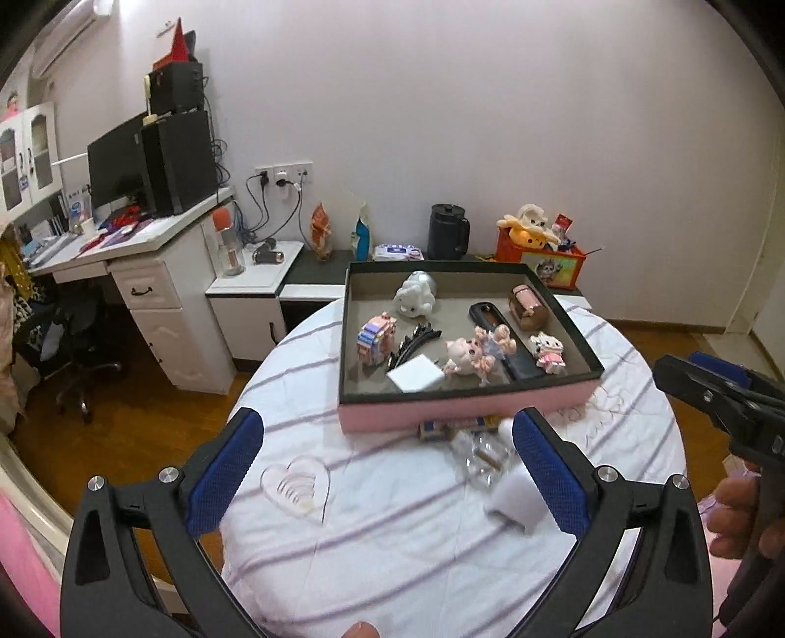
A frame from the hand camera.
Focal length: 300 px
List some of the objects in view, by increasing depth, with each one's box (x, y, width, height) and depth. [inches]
- clear plastic packaging: [450, 430, 60, 59]; 9.7 in
- pink and black box: [339, 261, 265, 172]; 10.0 in
- pink toy figurine: [443, 325, 73, 61]; 12.3 in
- pink toy figurine: [357, 312, 39, 54]; 12.5 in
- pink toy figurine: [524, 332, 42, 42]; 13.0 in
- black hair clip: [387, 322, 55, 50]; 14.7 in
- brown barrel toy: [509, 285, 40, 46]; 14.9 in
- white elephant figurine: [393, 271, 43, 48]; 15.3 in
- black computer tower: [136, 110, 82, 107]; 30.4 in
- red toy box: [495, 229, 91, 61]; 40.5 in
- black pitcher: [426, 204, 44, 56]; 41.7 in

